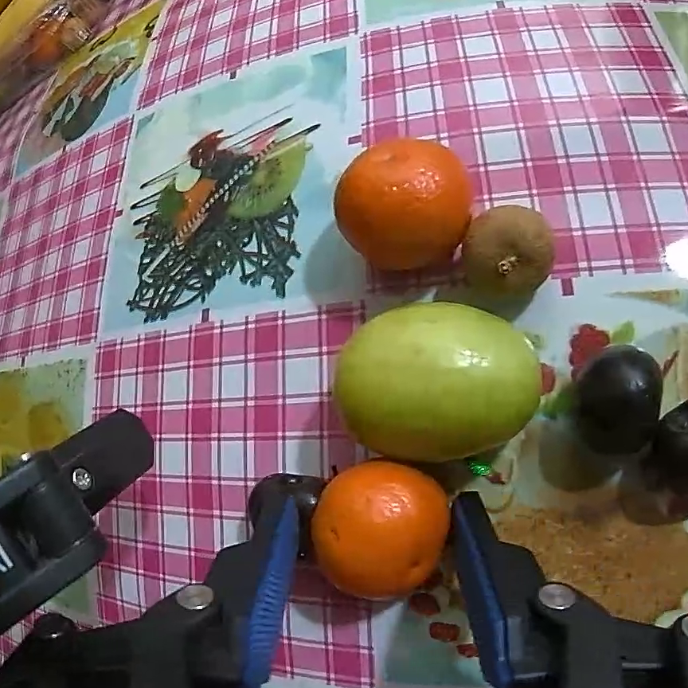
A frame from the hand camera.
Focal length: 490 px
Is more or less of the kiwi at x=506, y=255 found on the photo's left half than on its right half?
less
Suppose a toy car drives from the kiwi straight to the photo's left side. Does it have to cross the middle of the photo?
yes
